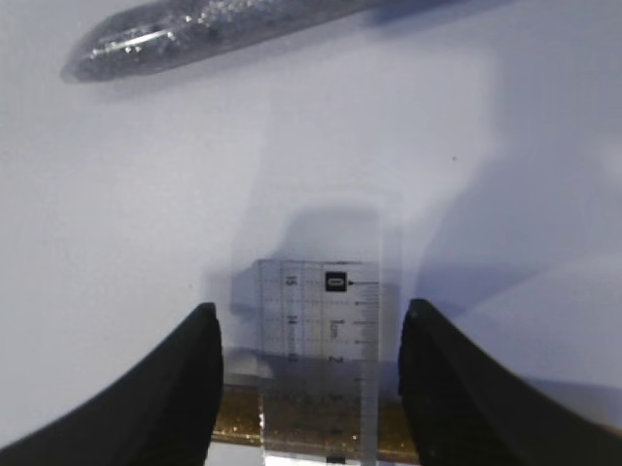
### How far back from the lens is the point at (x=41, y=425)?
148 mm

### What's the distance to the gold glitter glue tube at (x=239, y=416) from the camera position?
127 mm

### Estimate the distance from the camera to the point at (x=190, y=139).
123 mm

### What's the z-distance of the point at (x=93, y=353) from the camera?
140 mm

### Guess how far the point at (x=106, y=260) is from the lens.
133 mm

